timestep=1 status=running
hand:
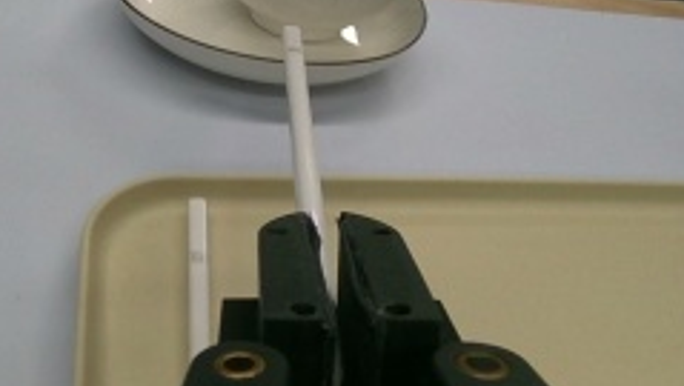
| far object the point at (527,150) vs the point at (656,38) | the point at (656,38) |
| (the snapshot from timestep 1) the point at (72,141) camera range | 25.8 cm |
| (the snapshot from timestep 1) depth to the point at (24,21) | 32.5 cm |
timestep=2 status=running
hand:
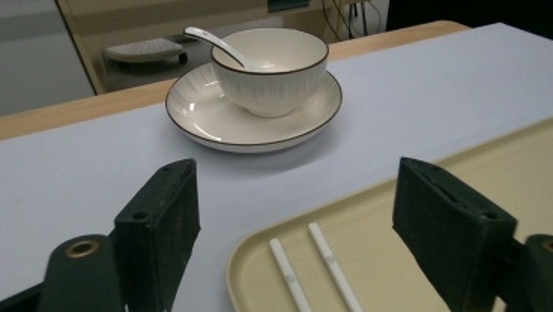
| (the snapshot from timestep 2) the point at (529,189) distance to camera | 27.2 cm |
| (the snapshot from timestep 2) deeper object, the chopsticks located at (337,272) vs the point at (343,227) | the point at (343,227) |
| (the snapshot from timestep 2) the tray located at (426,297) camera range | 20.2 cm |
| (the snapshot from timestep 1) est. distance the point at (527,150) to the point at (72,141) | 22.7 cm |
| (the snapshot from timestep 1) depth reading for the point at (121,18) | 35.1 cm |
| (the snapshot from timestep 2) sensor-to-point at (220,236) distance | 23.8 cm |
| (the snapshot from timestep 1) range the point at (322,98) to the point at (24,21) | 16.9 cm |
